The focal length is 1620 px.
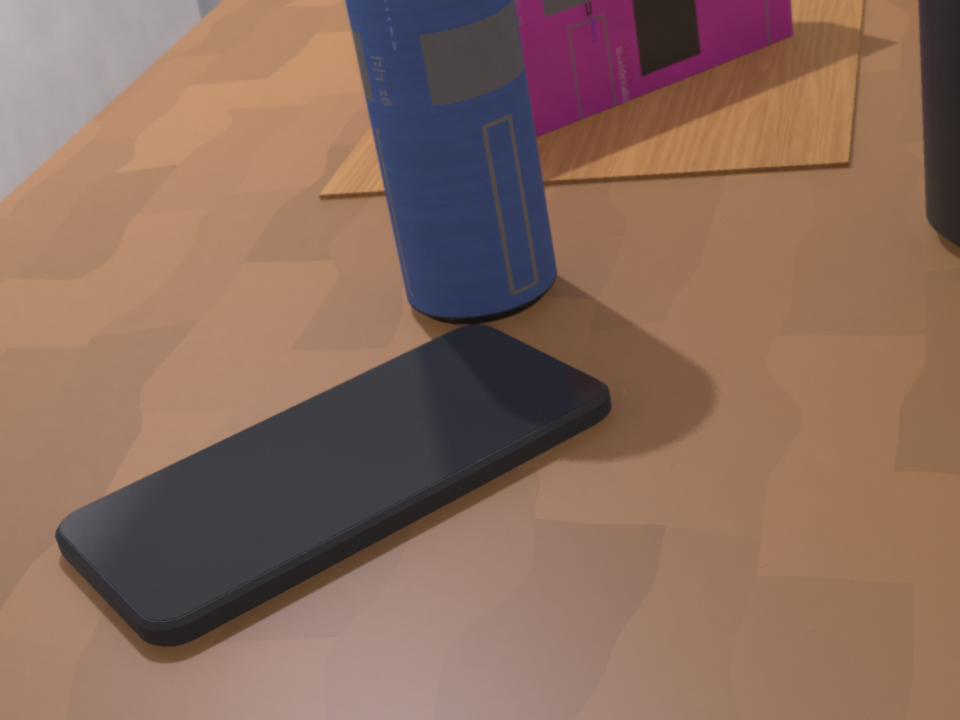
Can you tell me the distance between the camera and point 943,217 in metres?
0.53

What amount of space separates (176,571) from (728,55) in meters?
0.40

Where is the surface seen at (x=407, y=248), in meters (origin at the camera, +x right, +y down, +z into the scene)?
(-0.024, -0.037, 0.540)

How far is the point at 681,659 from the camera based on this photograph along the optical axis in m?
0.38

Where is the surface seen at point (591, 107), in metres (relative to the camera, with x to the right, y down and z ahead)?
(0.048, -0.108, 0.693)

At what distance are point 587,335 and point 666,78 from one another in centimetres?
22.2

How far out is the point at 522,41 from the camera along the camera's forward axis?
66.3 cm

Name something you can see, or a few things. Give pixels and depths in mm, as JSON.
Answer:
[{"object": "phone", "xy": [324, 480], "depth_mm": 459}]

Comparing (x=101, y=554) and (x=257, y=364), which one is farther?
(x=257, y=364)

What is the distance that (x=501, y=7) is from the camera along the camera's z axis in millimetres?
503

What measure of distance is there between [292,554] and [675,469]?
0.11m

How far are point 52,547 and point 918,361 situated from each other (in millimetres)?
259

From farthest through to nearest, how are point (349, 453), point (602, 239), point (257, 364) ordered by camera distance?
1. point (602, 239)
2. point (257, 364)
3. point (349, 453)

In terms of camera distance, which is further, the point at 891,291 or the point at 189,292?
the point at 189,292

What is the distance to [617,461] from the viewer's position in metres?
0.46

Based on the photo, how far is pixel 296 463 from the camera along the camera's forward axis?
470 millimetres

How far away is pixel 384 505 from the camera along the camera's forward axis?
44.2 centimetres

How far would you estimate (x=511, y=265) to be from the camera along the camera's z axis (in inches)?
21.06
